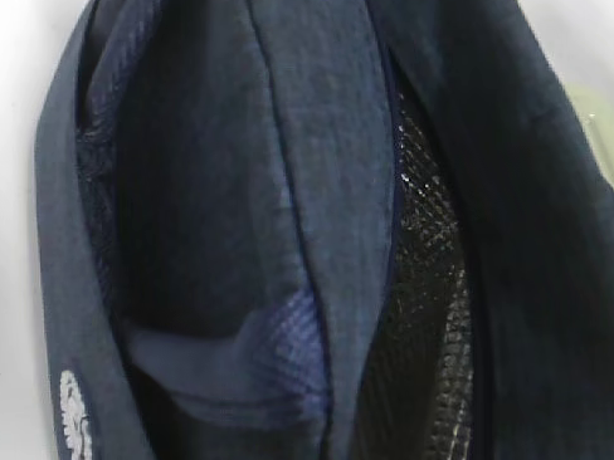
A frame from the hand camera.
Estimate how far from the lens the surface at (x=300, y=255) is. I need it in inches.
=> 5
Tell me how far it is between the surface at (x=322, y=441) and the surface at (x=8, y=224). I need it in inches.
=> 9
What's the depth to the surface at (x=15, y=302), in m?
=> 0.28
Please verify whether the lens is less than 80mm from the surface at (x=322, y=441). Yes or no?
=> No.
